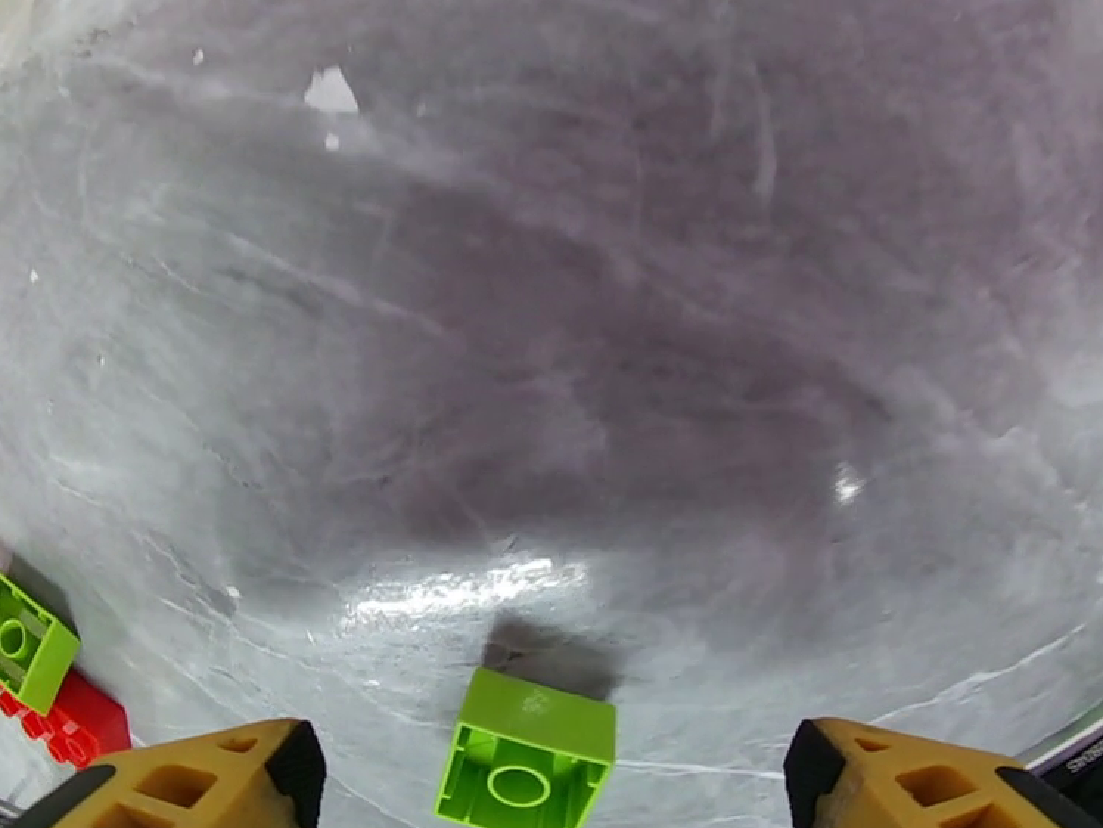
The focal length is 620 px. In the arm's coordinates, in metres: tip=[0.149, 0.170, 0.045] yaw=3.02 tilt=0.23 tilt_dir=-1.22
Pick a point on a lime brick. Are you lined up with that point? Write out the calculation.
Lime brick: pixel (524, 757)
Going straight down, the gripper lands at: (578, 639)
Error right in the picture ≈ -0.009 m
Error up in the picture ≈ -0.017 m
Picture right, in the arm's axes = (cos(yaw), sin(yaw)) = (cos(3.02), sin(3.02)) = (-0.993, 0.121)
Picture up, in the arm's axes = (-sin(yaw), cos(yaw)) = (-0.121, -0.993)
Move = error right × picture right + error up × picture up = -0.009 × (-0.993, 0.121) + (-0.017) × (-0.121, -0.993) = (0.011, 0.016) m
New position = tip + move = (0.149, 0.170) + (0.011, 0.016) = (0.160, 0.186) m
Length of the move = √(0.011² + 0.016²) = 0.019 m
Lined up (within 0.02 m)? 0.019 < 0.02, so yes
